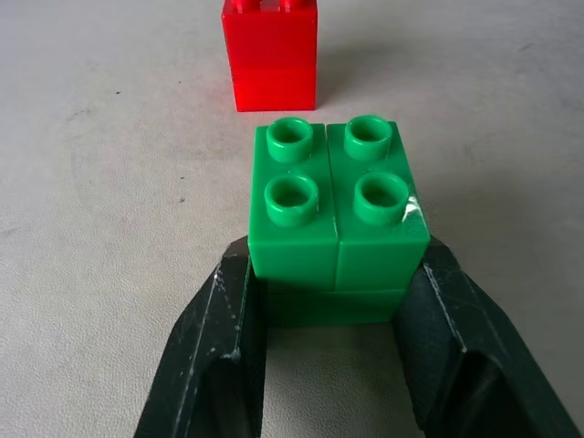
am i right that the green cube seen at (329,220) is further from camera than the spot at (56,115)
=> No
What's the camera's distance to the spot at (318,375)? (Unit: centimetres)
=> 7.7 cm
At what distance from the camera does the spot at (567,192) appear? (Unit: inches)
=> 4.2 in
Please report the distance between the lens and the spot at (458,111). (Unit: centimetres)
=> 13.1 cm
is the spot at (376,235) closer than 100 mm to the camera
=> Yes
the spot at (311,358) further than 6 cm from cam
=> Yes
